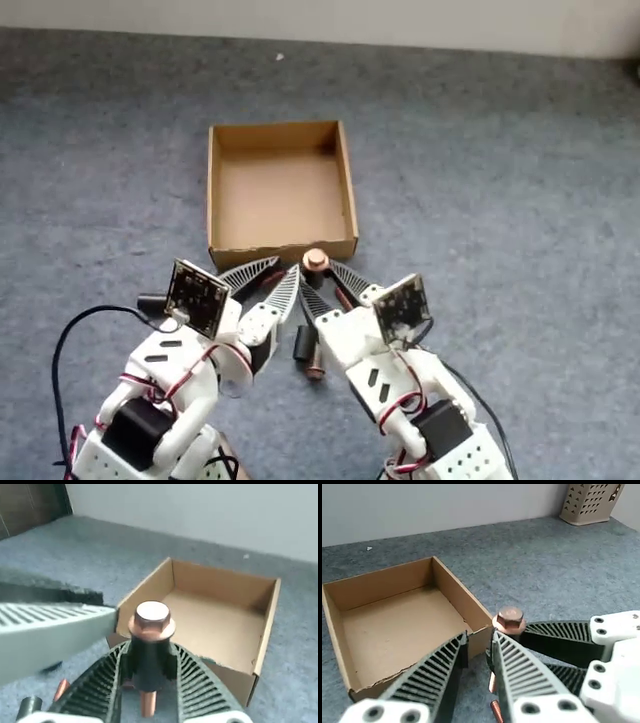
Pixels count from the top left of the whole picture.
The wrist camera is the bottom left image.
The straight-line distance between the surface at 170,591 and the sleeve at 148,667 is 0.248 meters.
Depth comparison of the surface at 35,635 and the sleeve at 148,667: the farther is the sleeve at 148,667.
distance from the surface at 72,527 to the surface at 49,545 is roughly 0.107 meters
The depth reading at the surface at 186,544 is 0.486 meters.
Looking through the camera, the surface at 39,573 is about 0.432 meters away.
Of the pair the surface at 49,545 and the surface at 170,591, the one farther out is the surface at 49,545.
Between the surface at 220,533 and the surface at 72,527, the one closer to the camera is the surface at 220,533.
